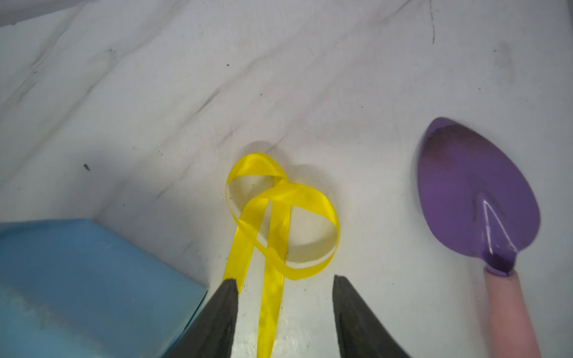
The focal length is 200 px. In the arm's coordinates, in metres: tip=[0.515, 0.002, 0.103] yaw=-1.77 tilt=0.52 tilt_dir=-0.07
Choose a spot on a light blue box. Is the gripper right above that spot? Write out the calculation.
Light blue box: pixel (92, 300)
Where the gripper would land: (291, 241)
Error right in the image ~ -0.118 m
Error up in the image ~ -0.019 m
Image right, in the arm's axes = (cos(yaw), sin(yaw)) = (cos(-1.77), sin(-1.77)) = (-0.198, -0.980)
Image up, in the arm's axes = (-sin(yaw), cos(yaw)) = (0.980, -0.198)
Move = error right * image right + error up * image up = -0.118 * (-0.198, -0.980) + (-0.019) * (0.980, -0.198) = (0.005, 0.119) m
New position = tip + move = (0.515, 0.002) + (0.005, 0.119) = (0.520, 0.121) m
Distance to move = sqrt(0.005**2 + 0.119**2) = 0.119 m
Lined up (within 0.02 m)? 0.119 >= 0.02, so no
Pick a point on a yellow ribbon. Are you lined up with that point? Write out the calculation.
Yellow ribbon: pixel (287, 194)
Where the gripper would land: (291, 241)
Error right in the image ~ -0.003 m
Error up in the image ~ 0.039 m
Image right, in the arm's axes = (cos(yaw), sin(yaw)) = (cos(-1.77), sin(-1.77)) = (-0.198, -0.980)
Image up, in the arm's axes = (-sin(yaw), cos(yaw)) = (0.980, -0.198)
Move = error right * image right + error up * image up = -0.003 * (-0.198, -0.980) + 0.039 * (0.980, -0.198) = (0.039, -0.005) m
New position = tip + move = (0.515, 0.002) + (0.039, -0.005) = (0.554, -0.003) m
Distance to move = sqrt(0.039**2 + (-0.005)**2) = 0.039 m
Lined up (within 0.02 m)? 0.039 >= 0.02, so no
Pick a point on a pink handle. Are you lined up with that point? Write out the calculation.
Pink handle: pixel (514, 338)
Where the gripper would land: (291, 241)
Error right in the image ~ 0.159 m
Error up in the image ~ -0.054 m
Image right, in the arm's axes = (cos(yaw), sin(yaw)) = (cos(-1.77), sin(-1.77)) = (-0.198, -0.980)
Image up, in the arm's axes = (-sin(yaw), cos(yaw)) = (0.980, -0.198)
Move = error right * image right + error up * image up = 0.159 * (-0.198, -0.980) + (-0.054) * (0.980, -0.198) = (-0.084, -0.145) m
New position = tip + move = (0.515, 0.002) + (-0.084, -0.145) = (0.431, -0.143) m
Distance to move = sqrt((-0.084)**2 + (-0.145)**2) = 0.168 m
Lined up (within 0.02 m)? 0.168 >= 0.02, so no
